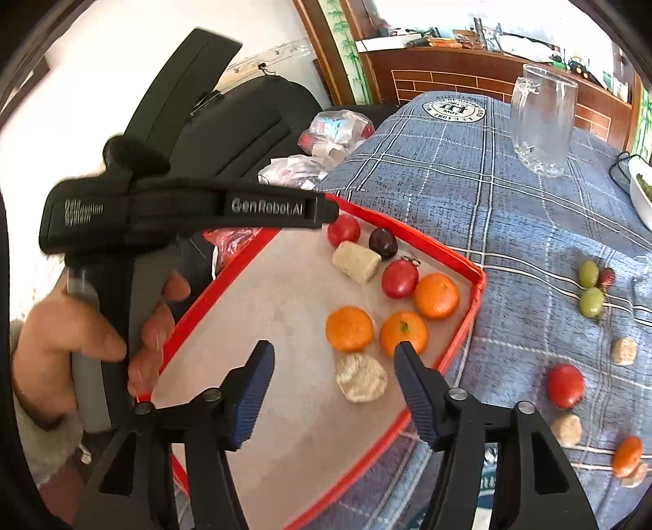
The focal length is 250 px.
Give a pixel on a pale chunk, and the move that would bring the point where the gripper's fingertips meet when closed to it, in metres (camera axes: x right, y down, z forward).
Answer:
(361,377), offset (0.018, 0.027, 0.027)

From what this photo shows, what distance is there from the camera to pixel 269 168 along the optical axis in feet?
2.536

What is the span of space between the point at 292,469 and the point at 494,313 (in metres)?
0.204

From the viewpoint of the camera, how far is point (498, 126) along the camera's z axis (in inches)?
12.00

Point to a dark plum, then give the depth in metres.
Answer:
[383, 243], 0.210 metres

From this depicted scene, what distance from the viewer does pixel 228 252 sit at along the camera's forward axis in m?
0.657

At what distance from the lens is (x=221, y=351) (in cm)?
21.8

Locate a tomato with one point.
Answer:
(565,385)

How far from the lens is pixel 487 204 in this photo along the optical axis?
0.762ft

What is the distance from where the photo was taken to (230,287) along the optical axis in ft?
0.798

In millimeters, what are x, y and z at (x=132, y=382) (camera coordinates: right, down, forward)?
(-105, 53, 92)

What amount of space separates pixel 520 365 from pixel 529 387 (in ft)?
0.064

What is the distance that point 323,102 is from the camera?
1239 mm

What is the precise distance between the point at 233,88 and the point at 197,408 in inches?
47.75

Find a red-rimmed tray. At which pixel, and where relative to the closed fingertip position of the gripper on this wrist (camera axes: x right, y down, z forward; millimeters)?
[477, 281], offset (114, -36, 47)

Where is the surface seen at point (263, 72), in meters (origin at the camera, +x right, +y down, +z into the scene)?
(-0.322, -0.972, 0.840)

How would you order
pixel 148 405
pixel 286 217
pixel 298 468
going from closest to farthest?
pixel 148 405, pixel 286 217, pixel 298 468

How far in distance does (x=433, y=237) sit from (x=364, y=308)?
103 mm

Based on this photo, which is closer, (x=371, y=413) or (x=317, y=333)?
(x=371, y=413)

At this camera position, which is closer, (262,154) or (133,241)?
(133,241)

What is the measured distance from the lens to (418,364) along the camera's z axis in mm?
95
